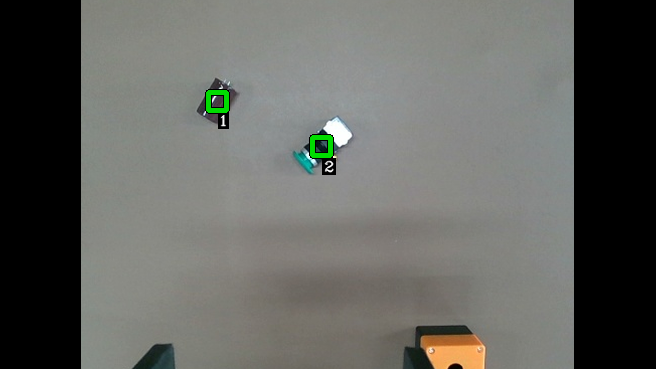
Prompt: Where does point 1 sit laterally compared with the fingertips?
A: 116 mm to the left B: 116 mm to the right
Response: A

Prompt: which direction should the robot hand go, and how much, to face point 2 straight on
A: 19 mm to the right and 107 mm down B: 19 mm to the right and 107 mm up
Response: B

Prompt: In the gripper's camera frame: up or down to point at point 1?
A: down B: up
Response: B

